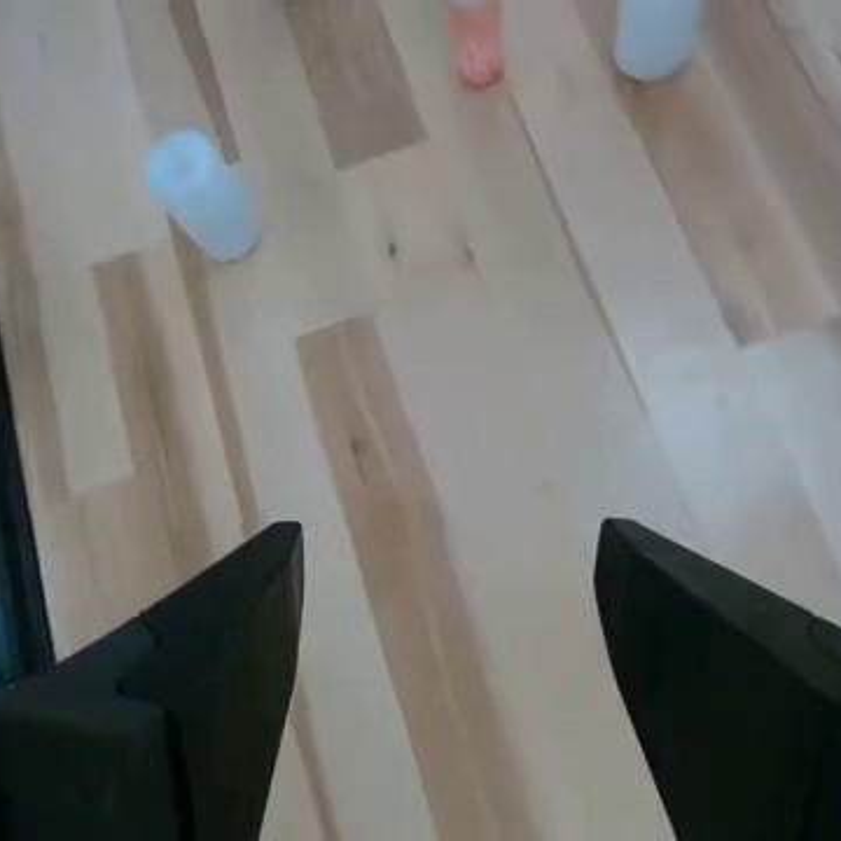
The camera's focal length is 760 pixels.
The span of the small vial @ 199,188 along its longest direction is 6.3 cm.
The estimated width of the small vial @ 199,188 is 3.3 cm.
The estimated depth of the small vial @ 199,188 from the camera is 30.9 cm.
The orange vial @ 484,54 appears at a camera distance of 34.3 cm.
